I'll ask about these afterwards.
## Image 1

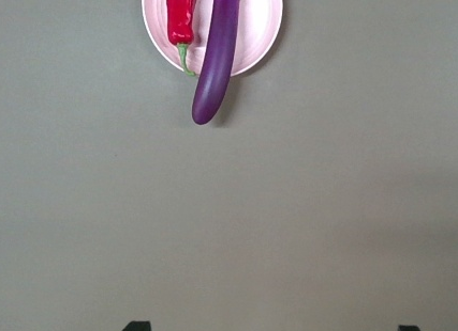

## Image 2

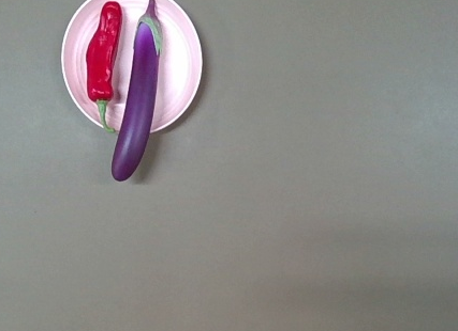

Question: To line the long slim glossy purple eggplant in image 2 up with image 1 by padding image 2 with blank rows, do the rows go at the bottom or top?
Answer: bottom

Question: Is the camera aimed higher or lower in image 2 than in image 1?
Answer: higher

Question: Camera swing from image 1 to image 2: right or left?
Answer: right

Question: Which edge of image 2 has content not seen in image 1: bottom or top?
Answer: top

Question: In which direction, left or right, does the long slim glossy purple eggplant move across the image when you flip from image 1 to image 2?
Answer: left

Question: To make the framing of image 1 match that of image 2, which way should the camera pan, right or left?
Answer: right

